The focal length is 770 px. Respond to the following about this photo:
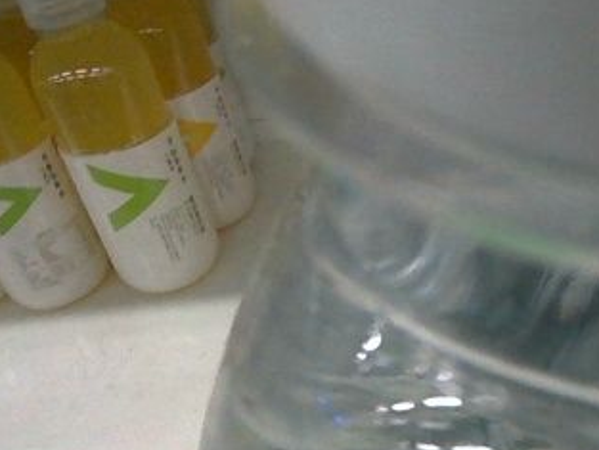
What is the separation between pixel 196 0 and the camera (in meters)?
0.46

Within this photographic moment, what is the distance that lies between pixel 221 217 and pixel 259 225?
0.088ft

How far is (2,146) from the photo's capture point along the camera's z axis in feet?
1.46

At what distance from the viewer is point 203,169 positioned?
0.48 m

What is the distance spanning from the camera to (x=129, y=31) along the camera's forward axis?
0.43 metres

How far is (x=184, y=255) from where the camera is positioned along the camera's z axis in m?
0.47

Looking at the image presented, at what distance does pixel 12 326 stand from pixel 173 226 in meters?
0.13

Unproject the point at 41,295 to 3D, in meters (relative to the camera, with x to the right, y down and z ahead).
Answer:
(-0.154, 0.044, 0.482)

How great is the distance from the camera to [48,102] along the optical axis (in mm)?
426

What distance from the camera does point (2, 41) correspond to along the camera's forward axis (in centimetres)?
46.2

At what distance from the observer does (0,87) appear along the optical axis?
443 mm

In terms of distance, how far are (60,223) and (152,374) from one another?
0.11 metres

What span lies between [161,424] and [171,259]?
106mm

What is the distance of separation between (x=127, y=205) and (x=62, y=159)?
5.5 centimetres

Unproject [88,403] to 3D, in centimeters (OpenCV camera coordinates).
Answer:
(-11.2, 9.7, 42.4)

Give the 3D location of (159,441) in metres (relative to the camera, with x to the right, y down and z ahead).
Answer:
(-0.069, 0.109, 0.387)

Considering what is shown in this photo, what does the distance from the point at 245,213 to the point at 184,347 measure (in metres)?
0.12

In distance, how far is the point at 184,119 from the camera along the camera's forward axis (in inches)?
18.29
